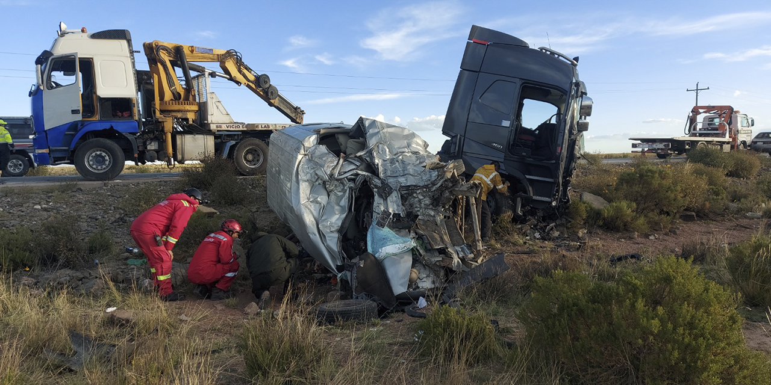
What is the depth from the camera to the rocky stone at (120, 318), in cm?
430.5
